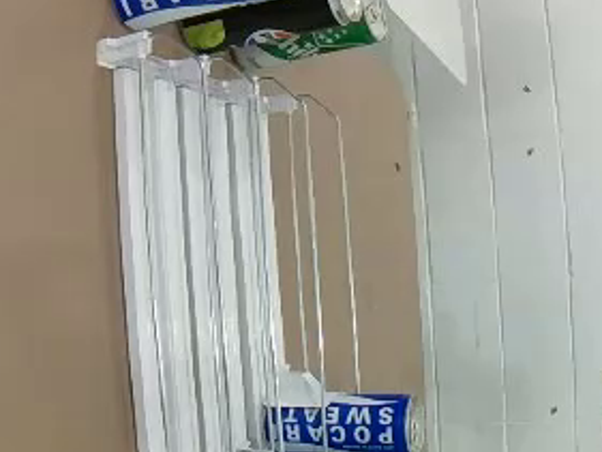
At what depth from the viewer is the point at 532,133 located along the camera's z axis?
1.916 m

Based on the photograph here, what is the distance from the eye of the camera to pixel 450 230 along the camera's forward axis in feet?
6.509

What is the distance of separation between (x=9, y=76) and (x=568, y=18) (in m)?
1.764

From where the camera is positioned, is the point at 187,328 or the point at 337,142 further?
the point at 337,142

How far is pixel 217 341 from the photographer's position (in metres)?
0.606

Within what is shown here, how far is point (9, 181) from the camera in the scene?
43.4 centimetres

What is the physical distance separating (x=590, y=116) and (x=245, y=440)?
1524mm

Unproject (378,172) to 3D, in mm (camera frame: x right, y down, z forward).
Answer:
(100, -72, 1011)

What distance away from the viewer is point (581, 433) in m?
1.778

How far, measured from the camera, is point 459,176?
1.989 meters

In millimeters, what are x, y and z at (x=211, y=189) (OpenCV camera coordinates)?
(-72, -30, 622)

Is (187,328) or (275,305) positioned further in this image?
(275,305)

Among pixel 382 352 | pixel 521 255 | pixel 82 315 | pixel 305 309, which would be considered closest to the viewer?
pixel 82 315

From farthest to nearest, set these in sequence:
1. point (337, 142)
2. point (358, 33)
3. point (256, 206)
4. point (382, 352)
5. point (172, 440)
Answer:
point (382, 352), point (337, 142), point (256, 206), point (358, 33), point (172, 440)

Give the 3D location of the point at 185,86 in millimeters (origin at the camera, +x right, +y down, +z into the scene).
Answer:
(-91, -110, 599)

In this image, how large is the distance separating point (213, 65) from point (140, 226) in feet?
0.598

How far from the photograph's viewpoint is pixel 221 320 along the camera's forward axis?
61.5cm

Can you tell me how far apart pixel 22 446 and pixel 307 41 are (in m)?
0.397

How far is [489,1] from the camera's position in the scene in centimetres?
200.6

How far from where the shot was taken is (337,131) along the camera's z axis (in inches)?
34.29

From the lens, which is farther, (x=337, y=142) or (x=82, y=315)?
(x=337, y=142)

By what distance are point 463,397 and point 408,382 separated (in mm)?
929

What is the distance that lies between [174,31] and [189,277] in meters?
0.196
